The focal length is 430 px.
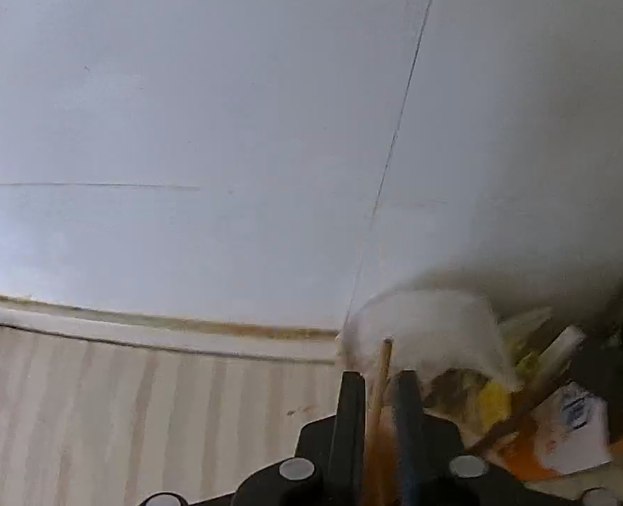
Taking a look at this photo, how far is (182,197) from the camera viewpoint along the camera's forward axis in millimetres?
278

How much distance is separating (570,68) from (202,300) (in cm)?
33.4

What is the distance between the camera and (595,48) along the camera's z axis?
0.165 meters

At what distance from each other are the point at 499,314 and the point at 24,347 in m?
0.517

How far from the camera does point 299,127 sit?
23.1cm

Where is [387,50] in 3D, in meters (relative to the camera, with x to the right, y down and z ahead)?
(0.034, -0.098, 0.188)

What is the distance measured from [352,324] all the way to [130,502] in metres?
0.276

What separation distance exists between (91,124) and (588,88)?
28.5 cm

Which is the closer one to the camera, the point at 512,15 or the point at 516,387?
the point at 512,15

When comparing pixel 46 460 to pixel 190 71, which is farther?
pixel 46 460

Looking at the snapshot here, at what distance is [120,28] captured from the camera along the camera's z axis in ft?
0.595

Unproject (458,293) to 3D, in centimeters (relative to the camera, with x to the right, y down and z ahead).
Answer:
(11.4, 3.2, 32.2)

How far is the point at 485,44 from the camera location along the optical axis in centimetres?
17.8

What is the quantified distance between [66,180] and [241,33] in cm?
16.8

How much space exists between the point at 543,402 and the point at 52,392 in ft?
1.563

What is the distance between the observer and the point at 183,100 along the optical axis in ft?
0.716

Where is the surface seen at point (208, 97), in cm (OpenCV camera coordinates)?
(-5.7, -8.3, 21.7)

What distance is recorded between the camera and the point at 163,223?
0.300 meters

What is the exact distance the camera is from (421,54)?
188 mm

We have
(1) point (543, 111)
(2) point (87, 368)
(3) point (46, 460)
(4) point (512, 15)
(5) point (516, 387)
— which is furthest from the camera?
(2) point (87, 368)

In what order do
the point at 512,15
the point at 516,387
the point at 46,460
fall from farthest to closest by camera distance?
1. the point at 46,460
2. the point at 516,387
3. the point at 512,15

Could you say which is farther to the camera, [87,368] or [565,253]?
[87,368]

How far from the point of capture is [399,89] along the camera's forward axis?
0.674 ft
